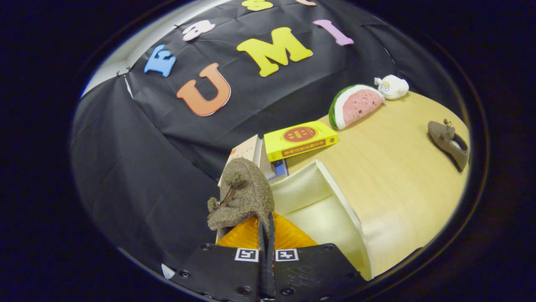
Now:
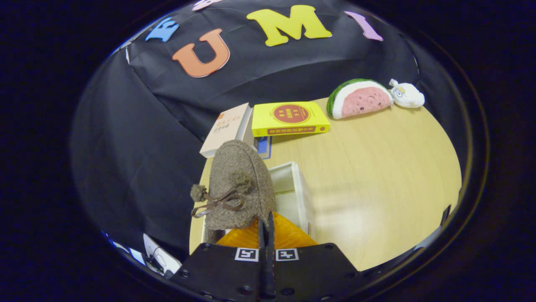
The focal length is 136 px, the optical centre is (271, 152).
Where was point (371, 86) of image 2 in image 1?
[360, 89]
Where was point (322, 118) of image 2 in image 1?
[329, 131]
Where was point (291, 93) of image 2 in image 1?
[294, 119]
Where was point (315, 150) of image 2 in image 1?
[333, 160]
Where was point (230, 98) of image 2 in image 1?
[239, 135]
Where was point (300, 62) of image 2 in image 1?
[293, 88]
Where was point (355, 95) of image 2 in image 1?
[350, 101]
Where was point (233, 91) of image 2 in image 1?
[240, 126]
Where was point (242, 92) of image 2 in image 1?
[249, 127]
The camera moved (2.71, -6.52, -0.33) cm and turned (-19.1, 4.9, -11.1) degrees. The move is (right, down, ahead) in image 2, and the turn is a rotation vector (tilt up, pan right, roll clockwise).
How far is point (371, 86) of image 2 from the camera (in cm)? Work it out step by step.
Match in image 1: (360, 89)
Lens distortion: too large to triangulate
Depth ≈ 33.2 cm
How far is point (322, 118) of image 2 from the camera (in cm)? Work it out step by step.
Match in image 1: (329, 131)
Lens distortion: too large to triangulate
Depth ≈ 45.0 cm
